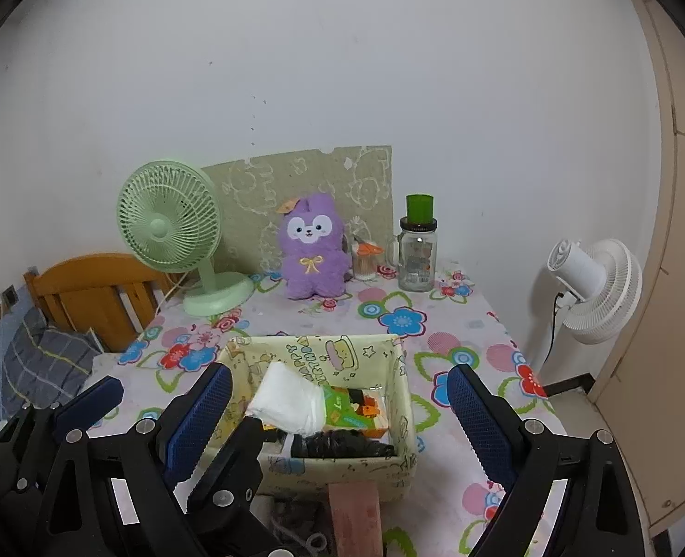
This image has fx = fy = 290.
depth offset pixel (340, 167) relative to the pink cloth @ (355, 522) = 42 centimetres
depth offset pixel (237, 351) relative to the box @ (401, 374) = 6 centimetres
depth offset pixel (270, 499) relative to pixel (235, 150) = -36 centimetres
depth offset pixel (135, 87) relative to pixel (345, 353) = 15 centimetres
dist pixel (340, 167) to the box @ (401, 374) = 48 centimetres
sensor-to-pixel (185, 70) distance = 46 centimetres
